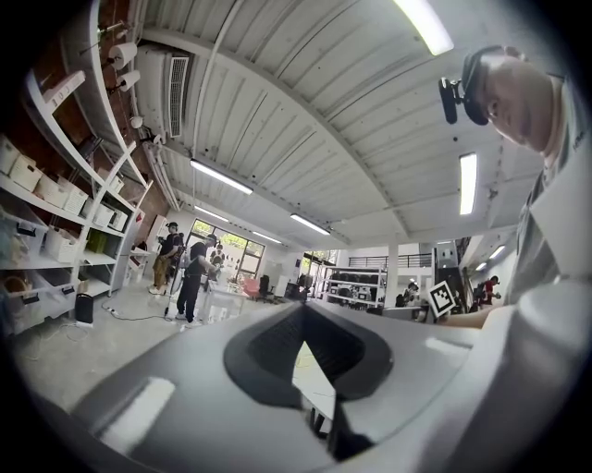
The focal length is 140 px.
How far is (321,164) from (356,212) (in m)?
1.48

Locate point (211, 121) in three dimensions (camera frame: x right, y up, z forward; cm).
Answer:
(-129.2, 166.2, 150.4)

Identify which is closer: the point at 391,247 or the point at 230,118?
the point at 230,118

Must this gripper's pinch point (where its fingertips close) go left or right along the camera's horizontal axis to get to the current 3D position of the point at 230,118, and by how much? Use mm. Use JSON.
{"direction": "left", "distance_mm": 951}

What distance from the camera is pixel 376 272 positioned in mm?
3205

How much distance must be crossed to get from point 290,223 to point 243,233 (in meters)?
1.89

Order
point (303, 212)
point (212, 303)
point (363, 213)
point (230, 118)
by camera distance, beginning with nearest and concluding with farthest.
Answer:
point (230, 118) < point (212, 303) < point (363, 213) < point (303, 212)

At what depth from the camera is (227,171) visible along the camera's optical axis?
2497 millimetres

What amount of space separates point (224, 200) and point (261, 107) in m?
3.12

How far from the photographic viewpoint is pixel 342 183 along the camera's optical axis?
2300mm

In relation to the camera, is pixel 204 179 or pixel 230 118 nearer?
pixel 230 118

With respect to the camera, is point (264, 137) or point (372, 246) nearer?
point (264, 137)

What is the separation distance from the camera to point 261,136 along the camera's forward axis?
1726 millimetres

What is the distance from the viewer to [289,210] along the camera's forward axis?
3.30 meters

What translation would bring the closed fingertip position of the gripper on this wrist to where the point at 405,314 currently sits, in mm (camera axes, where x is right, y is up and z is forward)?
(221, -121, 123)

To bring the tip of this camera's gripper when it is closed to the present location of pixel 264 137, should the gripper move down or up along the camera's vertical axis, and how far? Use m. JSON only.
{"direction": "up", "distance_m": 1.455}

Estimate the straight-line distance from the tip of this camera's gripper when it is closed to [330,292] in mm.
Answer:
4407

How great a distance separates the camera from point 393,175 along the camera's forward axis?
5.917 feet

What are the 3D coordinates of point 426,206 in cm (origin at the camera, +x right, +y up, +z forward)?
(249.1, 54.6, 213.7)

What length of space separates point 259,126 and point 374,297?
4.25 m

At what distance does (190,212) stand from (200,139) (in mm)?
3897

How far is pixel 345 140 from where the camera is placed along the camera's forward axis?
1510mm

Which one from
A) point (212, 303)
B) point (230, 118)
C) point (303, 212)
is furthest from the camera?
point (303, 212)

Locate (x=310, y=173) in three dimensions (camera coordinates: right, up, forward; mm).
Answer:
(186, 1046, 2261)

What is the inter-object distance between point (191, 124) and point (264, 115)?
1306 mm

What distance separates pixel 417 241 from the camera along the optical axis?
9.614 feet

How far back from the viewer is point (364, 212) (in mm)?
2950
